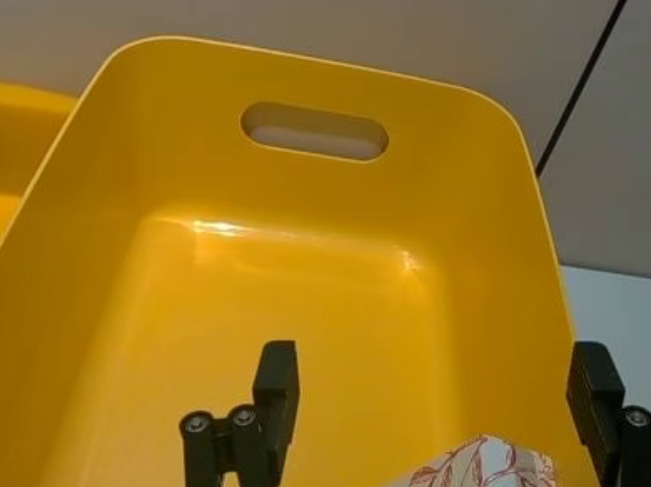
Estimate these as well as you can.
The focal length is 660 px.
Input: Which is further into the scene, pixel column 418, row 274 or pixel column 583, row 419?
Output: Pixel column 418, row 274.
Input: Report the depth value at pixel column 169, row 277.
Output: Approximately 37.4 centimetres.
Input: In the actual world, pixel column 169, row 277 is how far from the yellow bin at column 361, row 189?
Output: Approximately 11.9 centimetres.
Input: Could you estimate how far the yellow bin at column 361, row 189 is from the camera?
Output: Approximately 38.5 centimetres.
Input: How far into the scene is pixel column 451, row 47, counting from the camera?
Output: Approximately 32.1 centimetres.
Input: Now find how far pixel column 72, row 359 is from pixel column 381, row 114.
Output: Approximately 19.2 centimetres.
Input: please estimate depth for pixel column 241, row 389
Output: Approximately 33.7 centimetres.
